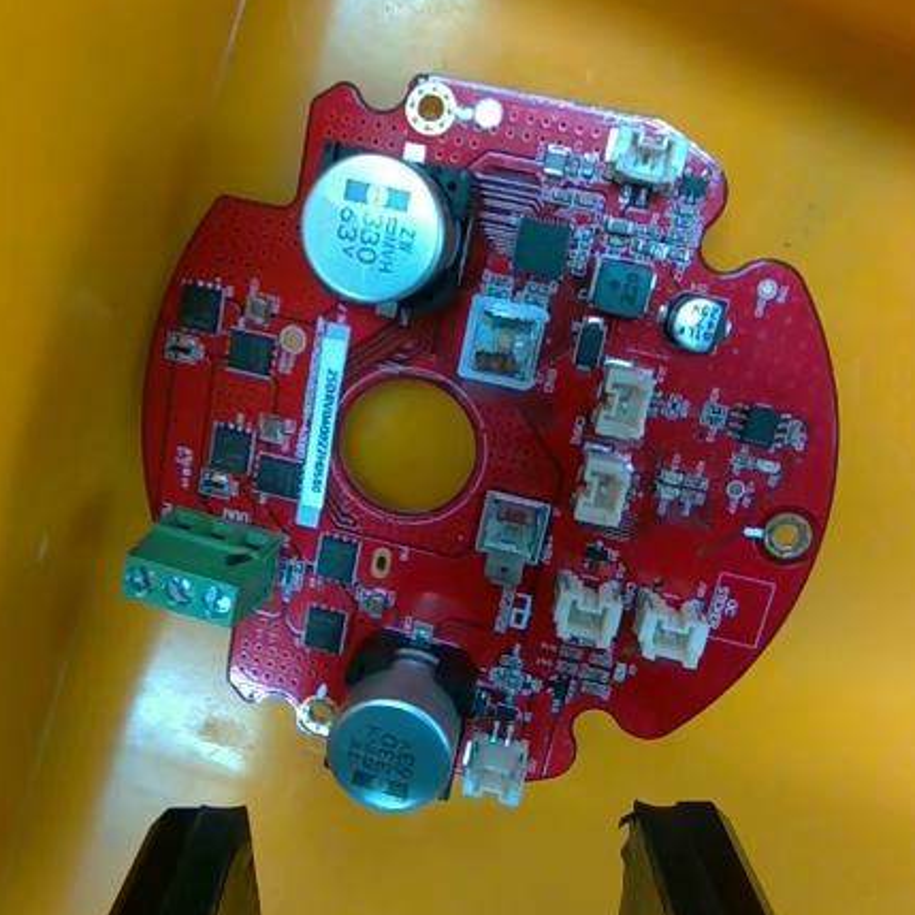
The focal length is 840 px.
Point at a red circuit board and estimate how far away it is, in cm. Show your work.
Location: (696, 506)
Endpoints: (155, 328), (826, 513)
Apparent size = sqrt((826 - 155)^2 + (513 - 328)^2) = 696 px
Physical size: about 9.1 cm
Depth = focal length * physical size / apparent size = 840 * 9.1 / 696 = 11.0 cm
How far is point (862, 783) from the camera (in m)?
0.135
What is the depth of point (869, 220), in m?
0.111
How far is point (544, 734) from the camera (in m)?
0.118
